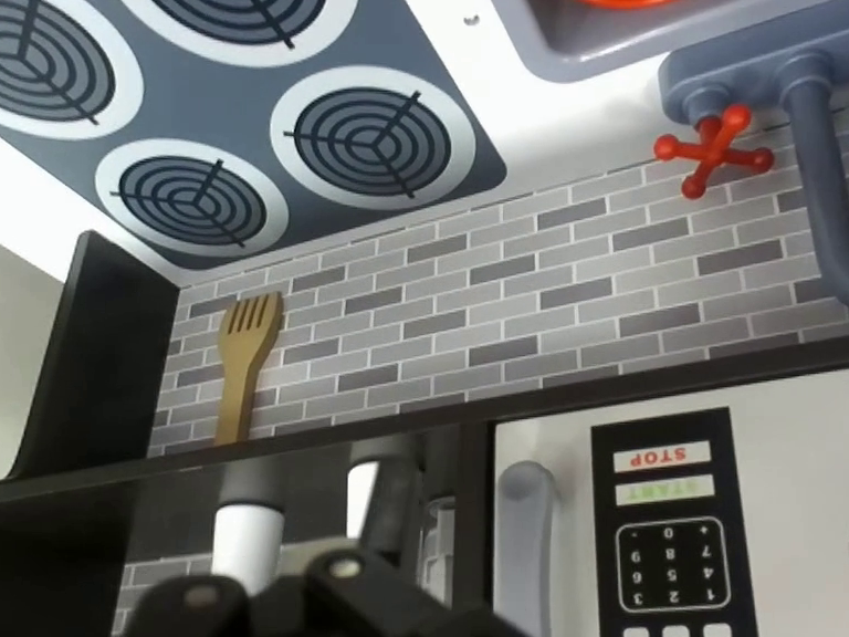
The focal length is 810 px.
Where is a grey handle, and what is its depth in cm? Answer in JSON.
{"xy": [523, 545], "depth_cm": 25.9}
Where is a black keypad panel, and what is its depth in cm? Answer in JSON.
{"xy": [668, 532], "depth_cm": 26.4}
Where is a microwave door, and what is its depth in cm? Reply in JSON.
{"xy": [810, 523], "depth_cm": 24.7}
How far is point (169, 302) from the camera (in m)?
0.602
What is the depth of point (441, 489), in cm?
37.9
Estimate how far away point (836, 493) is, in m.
0.247
